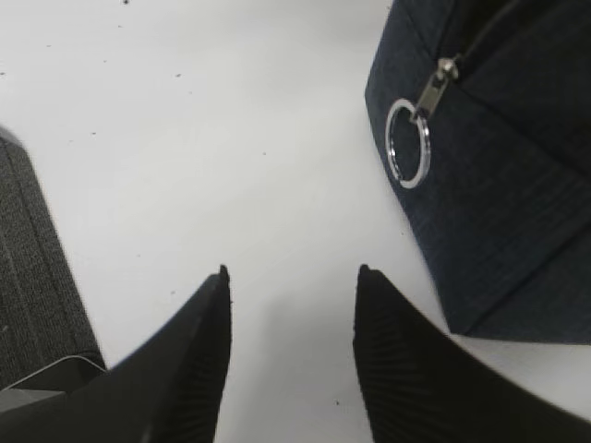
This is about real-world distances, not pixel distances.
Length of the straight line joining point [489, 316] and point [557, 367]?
~0.040 m
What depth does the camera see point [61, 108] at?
Its depth is about 0.238 m.
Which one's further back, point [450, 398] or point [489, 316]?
It's point [489, 316].
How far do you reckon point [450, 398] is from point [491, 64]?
Approximately 0.084 m.
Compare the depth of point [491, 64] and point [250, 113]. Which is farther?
Point [250, 113] is more distant.
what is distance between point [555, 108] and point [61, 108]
Somewhere around 0.226 m.
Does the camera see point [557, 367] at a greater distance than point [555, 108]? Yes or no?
Yes.
